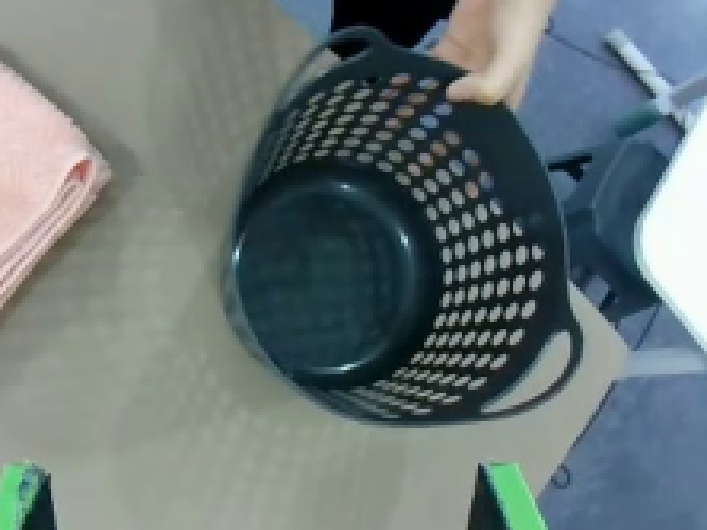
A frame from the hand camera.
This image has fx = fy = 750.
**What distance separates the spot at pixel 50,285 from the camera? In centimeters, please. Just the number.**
59.5

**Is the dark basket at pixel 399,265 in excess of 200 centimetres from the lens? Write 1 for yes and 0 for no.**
0

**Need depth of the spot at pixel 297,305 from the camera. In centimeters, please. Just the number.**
65.8

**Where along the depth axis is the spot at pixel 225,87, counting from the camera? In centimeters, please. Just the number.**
67.4

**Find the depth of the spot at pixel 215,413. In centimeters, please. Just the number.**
62.3

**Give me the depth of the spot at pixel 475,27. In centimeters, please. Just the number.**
53.5

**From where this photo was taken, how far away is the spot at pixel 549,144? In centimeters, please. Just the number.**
189.8

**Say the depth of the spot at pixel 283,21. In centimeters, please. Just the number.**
70.5

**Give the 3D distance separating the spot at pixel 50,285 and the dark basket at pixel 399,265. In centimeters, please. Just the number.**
31.2

